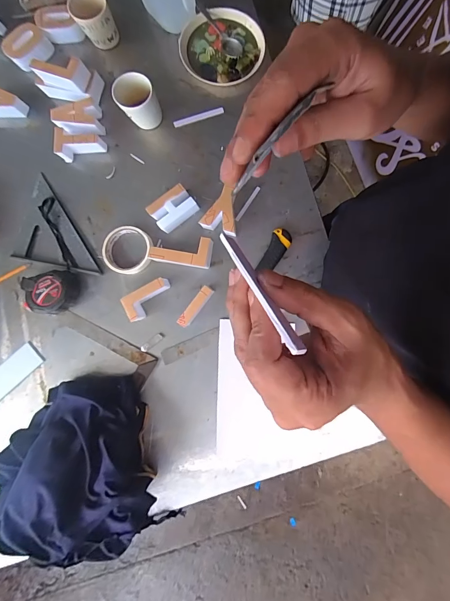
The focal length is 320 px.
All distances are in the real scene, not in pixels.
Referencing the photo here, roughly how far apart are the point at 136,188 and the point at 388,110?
58.7cm

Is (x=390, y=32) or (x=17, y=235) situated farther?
(x=390, y=32)

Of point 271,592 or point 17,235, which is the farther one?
point 271,592

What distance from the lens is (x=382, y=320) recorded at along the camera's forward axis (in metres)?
0.33

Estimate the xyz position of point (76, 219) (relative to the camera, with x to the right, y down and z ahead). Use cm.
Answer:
(-29.3, -17.7, 68.3)

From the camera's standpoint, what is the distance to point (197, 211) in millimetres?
641

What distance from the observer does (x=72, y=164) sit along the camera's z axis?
688 millimetres

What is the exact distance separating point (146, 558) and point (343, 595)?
0.76m

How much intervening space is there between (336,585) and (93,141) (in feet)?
5.65

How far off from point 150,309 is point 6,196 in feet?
1.28

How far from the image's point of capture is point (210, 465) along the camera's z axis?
0.66 meters

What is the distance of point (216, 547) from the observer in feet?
4.75

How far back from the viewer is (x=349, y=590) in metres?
1.39

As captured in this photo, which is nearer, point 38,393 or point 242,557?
point 38,393

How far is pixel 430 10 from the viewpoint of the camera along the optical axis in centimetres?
78.0

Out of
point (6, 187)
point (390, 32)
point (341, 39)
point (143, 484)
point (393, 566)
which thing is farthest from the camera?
point (393, 566)

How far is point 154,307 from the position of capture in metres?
0.67

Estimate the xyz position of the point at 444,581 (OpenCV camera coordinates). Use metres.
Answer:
(0.895, 1.095, 1.399)

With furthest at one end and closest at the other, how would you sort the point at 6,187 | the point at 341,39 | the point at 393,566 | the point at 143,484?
the point at 393,566 → the point at 6,187 → the point at 143,484 → the point at 341,39

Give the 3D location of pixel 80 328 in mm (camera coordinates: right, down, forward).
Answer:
(-268, 40, 685)

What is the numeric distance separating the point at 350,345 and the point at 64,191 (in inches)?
27.10

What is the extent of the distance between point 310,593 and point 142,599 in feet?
2.07

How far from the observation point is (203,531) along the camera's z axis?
1.45 m
